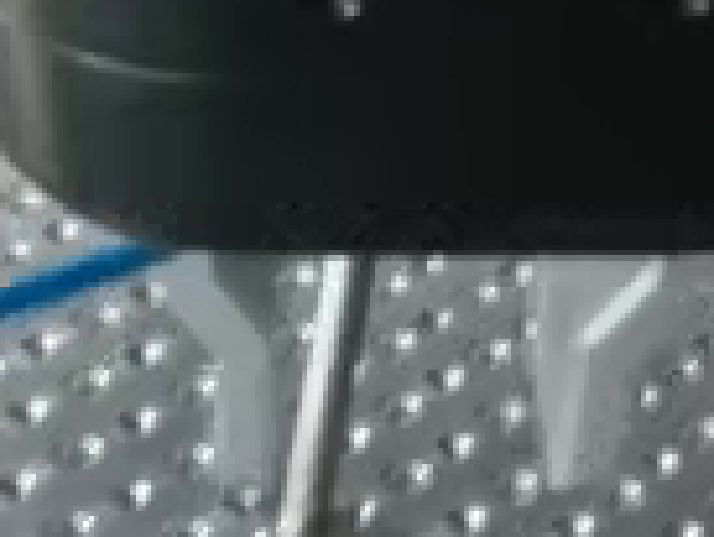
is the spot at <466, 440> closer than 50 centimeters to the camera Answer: yes
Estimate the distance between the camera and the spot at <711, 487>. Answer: 29.8 centimeters
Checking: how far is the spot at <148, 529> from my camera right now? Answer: 26.6 centimeters
